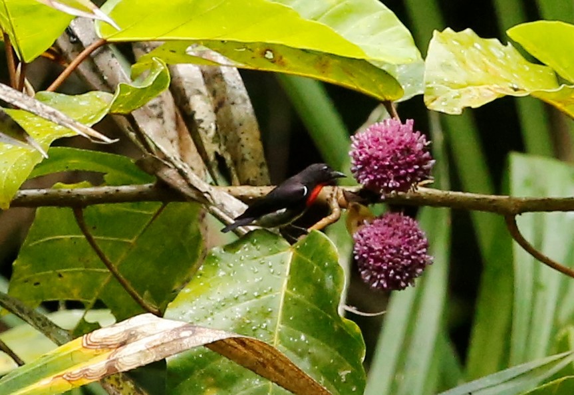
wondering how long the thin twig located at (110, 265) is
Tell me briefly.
Around 3.6 in, longest side.

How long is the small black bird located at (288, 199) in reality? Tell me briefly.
I'd put the small black bird located at (288, 199) at 3.3 in.

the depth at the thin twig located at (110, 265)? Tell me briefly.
It's 30.5 in away.

